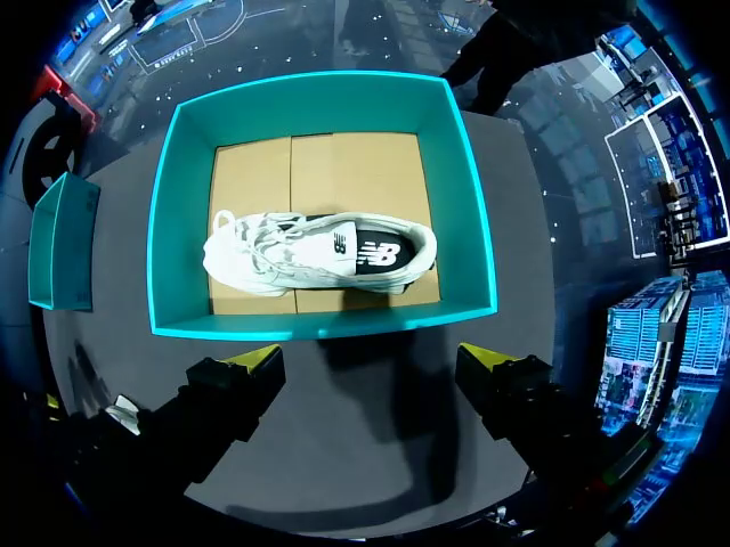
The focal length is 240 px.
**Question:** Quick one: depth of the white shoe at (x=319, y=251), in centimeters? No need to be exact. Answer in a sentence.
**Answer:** The camera is 24 centimetres from the white shoe at (x=319, y=251).

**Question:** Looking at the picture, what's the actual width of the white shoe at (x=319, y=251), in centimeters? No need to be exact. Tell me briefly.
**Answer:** About 8 centimetres.

